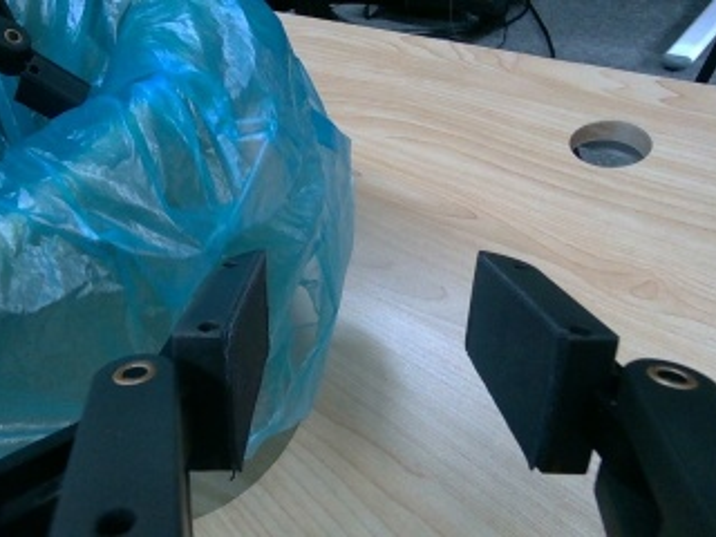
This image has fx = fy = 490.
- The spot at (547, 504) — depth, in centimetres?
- The depth is 21.9 cm.
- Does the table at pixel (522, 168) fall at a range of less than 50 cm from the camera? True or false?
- true
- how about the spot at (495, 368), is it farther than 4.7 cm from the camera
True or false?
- true
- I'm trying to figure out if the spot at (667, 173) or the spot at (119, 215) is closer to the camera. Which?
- the spot at (119, 215)
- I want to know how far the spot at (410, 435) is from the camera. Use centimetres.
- Roughly 24.8 cm.
